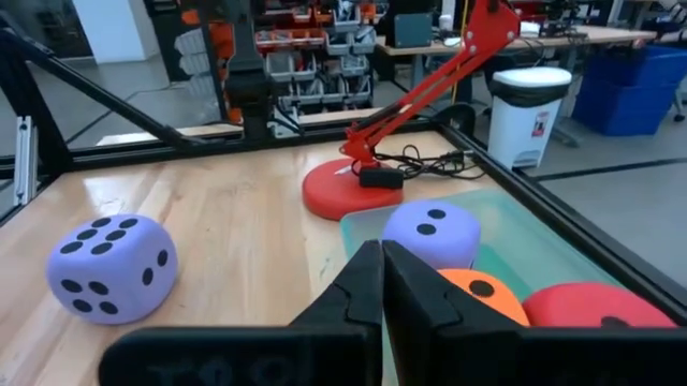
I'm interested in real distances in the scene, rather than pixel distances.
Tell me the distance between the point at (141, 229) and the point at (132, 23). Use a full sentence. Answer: Between the point at (141, 229) and the point at (132, 23), the distance is 5.30 m.
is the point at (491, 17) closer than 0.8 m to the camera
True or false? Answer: True
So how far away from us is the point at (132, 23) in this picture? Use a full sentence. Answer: The estimated depth of the point at (132, 23) from the camera is 4.40 m.
